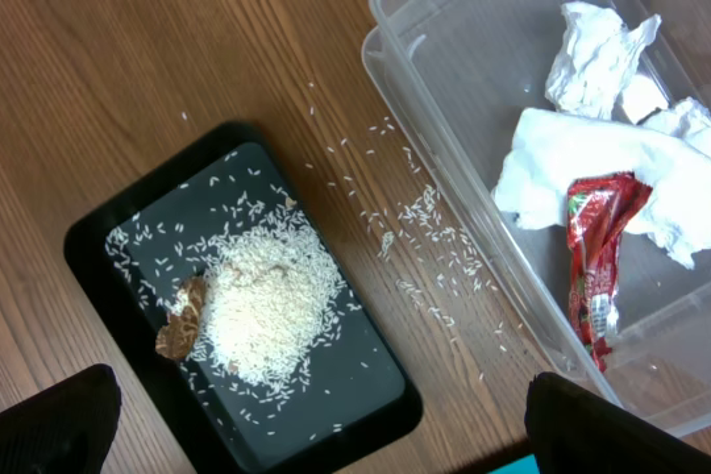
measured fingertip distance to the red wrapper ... 28.9 centimeters
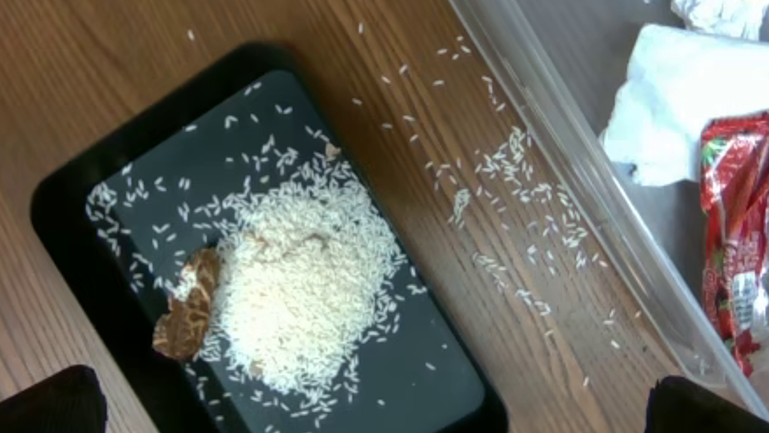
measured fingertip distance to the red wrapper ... 28.9 centimeters
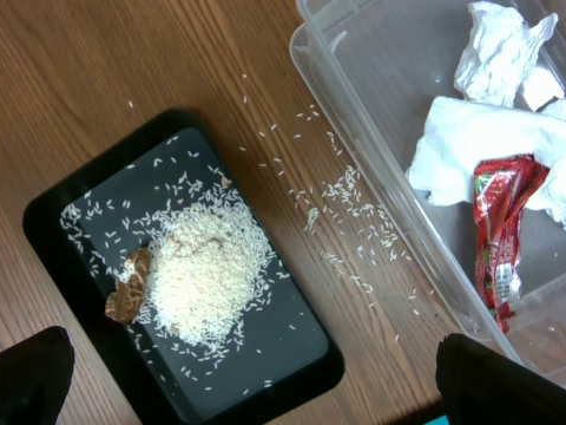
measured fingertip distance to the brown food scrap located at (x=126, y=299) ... 28.2 centimeters
